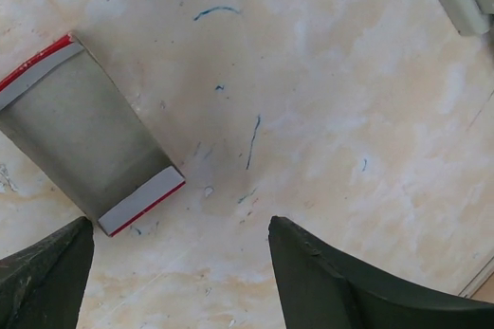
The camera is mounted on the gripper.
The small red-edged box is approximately 1.5in in width.
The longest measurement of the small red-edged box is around 2.6in.
